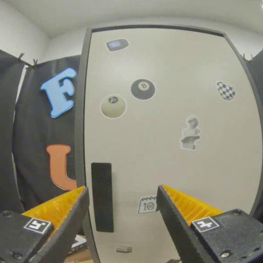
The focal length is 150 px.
| the cream ball sticker @ (x=113, y=106) span across | 4 cm. |
| est. distance the black eight-ball sticker @ (x=143, y=89) to the checkered heart sticker @ (x=226, y=91) | 16 cm. |
| the checkered heart sticker @ (x=226, y=91) distance to camera | 22 cm. |
